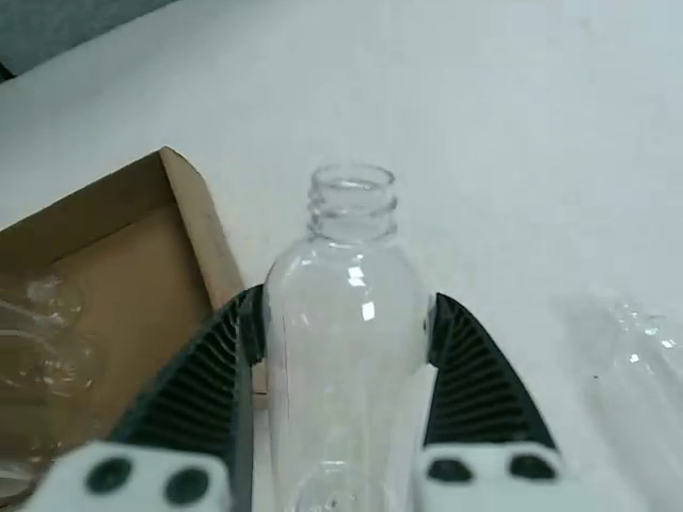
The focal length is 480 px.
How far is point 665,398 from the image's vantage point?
0.238m

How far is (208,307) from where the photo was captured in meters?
0.308

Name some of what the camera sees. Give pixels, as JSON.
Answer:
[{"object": "uncapped clear bottle", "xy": [347, 268]}]

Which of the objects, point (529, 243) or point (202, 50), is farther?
point (202, 50)

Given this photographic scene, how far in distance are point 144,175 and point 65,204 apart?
0.051 metres

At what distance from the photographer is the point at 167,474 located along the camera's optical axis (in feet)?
0.241

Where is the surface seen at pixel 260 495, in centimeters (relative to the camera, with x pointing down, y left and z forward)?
(12.9, 4.8, 26.0)

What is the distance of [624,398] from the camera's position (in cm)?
24.2

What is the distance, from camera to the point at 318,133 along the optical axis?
334 millimetres

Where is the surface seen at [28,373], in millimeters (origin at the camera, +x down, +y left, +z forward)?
(74, 202, 303)

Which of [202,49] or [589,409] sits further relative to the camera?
[202,49]

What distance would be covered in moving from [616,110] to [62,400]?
1.273 ft

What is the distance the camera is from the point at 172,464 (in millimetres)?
75

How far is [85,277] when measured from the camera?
0.332 metres

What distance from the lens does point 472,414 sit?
9.1 centimetres

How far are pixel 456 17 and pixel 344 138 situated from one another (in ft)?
0.397

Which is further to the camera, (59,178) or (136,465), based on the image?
(59,178)

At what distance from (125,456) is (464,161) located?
10.56 inches
